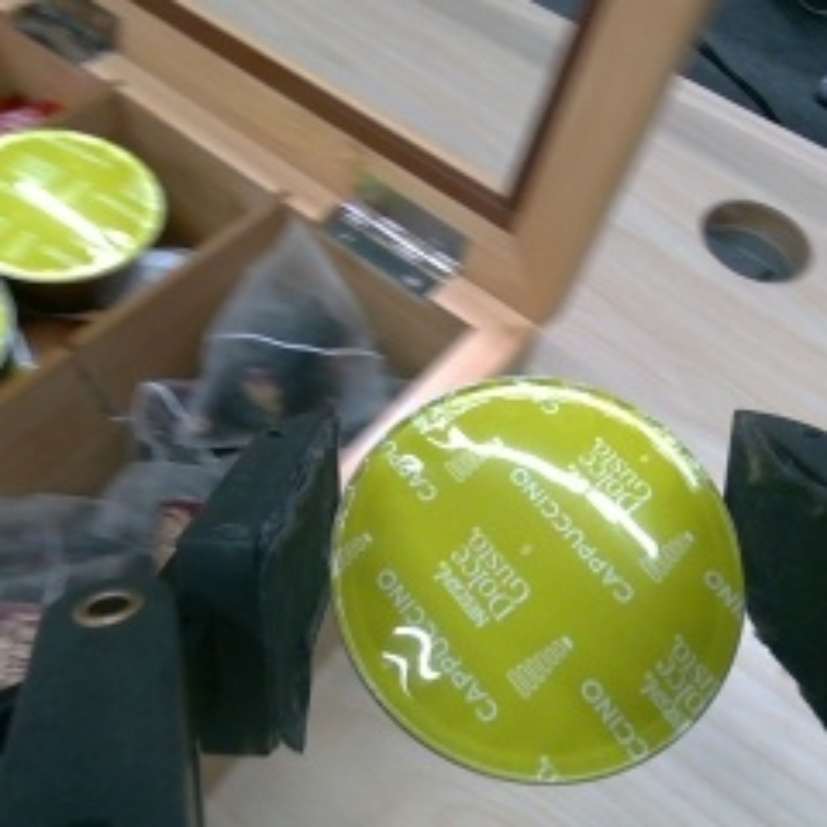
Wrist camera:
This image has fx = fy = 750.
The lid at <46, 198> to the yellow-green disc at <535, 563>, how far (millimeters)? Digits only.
180
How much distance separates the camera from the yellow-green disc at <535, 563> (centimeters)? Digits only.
8.3
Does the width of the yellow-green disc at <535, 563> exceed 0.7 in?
Yep.
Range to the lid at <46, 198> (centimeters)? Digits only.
19.6
